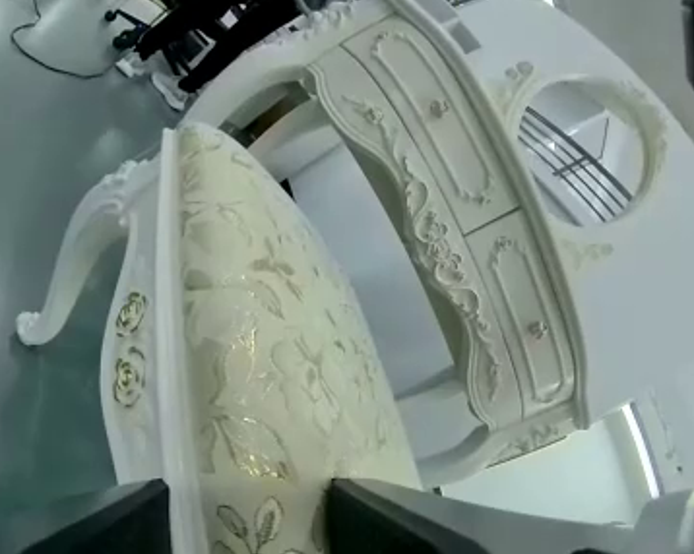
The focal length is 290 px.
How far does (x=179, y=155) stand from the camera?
131 millimetres

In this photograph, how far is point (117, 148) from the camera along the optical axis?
688 mm

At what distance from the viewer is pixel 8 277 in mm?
268

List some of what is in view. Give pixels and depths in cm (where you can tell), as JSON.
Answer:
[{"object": "seat", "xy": [241, 365]}, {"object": "white dressing table", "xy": [454, 227], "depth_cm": 60.9}, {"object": "curved white leg", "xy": [61, 291]}]

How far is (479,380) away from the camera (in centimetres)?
63.0

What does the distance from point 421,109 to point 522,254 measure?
339mm

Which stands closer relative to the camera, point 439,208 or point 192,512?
point 192,512

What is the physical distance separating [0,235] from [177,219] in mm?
523

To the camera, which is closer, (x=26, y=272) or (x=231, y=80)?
(x=26, y=272)

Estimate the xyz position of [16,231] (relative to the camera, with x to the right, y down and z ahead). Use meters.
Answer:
(-0.556, -0.117, 0.311)

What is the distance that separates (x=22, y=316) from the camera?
235mm

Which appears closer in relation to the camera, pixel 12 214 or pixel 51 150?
pixel 12 214

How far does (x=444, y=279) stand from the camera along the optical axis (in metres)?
0.619

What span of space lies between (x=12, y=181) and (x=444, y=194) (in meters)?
0.857

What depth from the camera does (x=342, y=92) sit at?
564 millimetres

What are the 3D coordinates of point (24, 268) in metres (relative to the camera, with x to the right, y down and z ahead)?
(-0.518, -0.045, 0.301)

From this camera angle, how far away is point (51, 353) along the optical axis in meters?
0.284

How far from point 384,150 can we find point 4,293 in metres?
0.712
